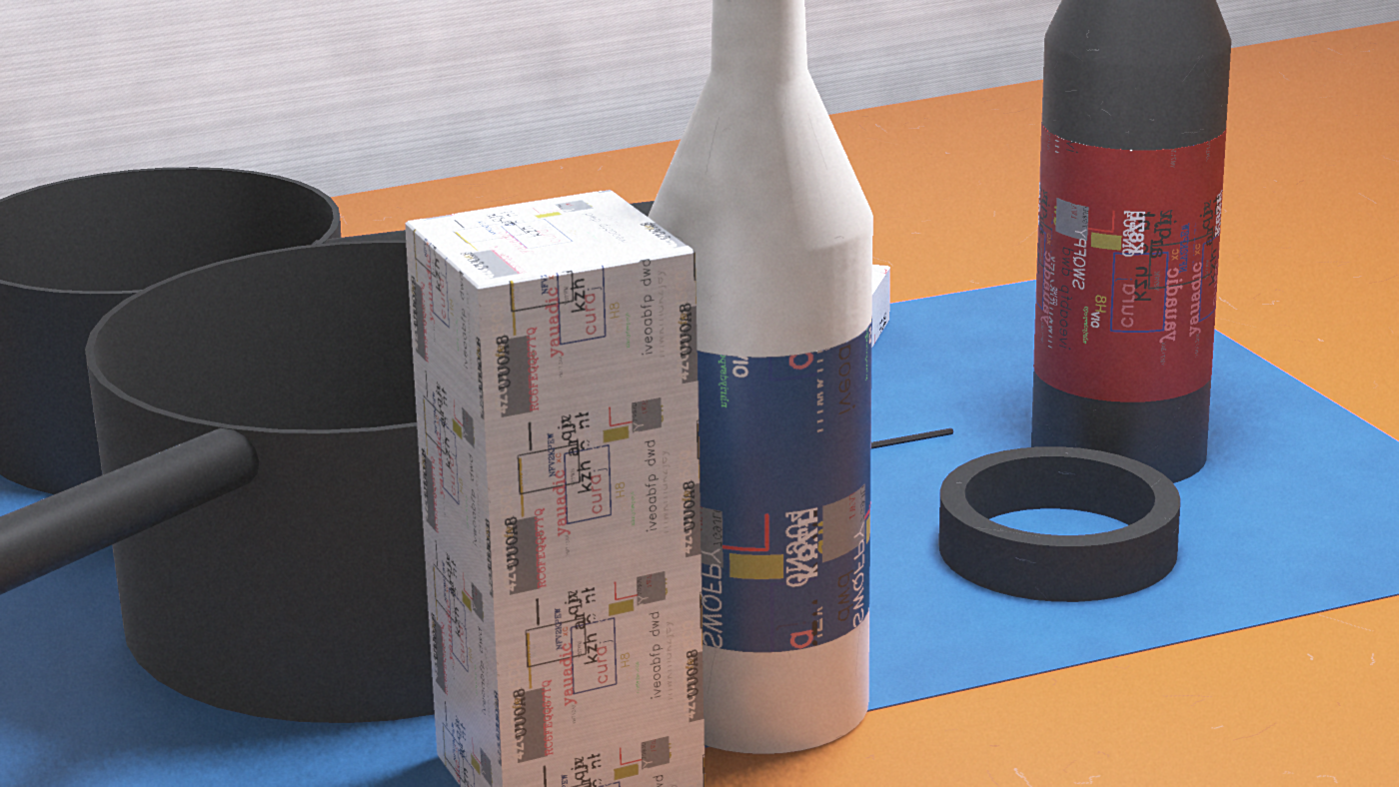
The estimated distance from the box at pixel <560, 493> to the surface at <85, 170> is 762 mm.
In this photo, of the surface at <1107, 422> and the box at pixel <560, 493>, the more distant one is the surface at <1107, 422>.
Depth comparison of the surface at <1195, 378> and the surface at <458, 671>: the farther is the surface at <1195, 378>.
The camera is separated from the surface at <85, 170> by 1551 mm.
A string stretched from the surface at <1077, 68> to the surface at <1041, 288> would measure 102 mm.
